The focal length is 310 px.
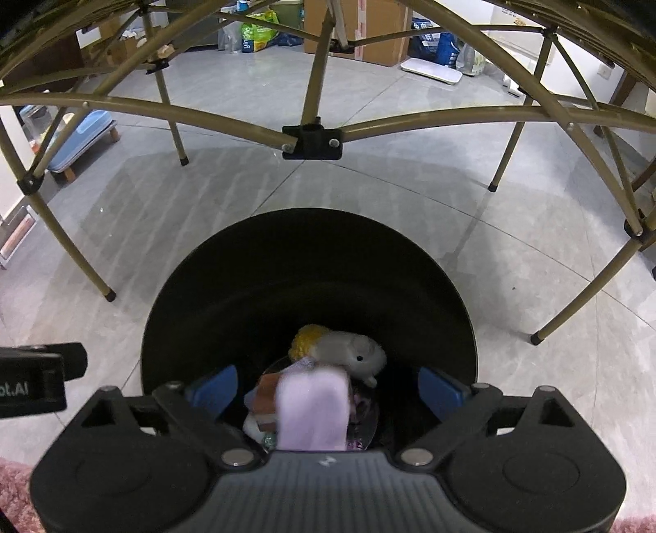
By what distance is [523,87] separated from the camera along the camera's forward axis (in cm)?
14.5

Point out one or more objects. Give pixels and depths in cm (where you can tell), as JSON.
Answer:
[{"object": "black bin", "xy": [410, 261], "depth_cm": 23.4}, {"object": "lilac plush cloth", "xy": [313, 411]}]

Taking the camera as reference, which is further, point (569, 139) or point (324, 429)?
point (569, 139)

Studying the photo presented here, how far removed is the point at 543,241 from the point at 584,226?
0.256 m

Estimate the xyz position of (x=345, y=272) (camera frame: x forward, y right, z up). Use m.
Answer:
(0.296, 0.015, 0.022)

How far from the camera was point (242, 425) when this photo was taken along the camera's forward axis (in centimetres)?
35.6

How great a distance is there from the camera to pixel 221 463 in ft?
0.173

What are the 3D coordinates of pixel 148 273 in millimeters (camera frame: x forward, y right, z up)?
(534, -365, 45)

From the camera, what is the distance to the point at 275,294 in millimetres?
319

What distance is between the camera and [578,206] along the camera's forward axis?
721 mm

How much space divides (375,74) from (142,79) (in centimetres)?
144.8

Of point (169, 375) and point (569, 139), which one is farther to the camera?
point (569, 139)

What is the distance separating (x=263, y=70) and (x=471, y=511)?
1621mm

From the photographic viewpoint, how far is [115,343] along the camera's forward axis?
45.6 cm

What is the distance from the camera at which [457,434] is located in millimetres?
62

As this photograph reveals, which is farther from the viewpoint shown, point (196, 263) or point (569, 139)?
point (569, 139)

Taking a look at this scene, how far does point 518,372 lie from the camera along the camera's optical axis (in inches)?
17.89

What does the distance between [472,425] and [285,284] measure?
26.4 cm
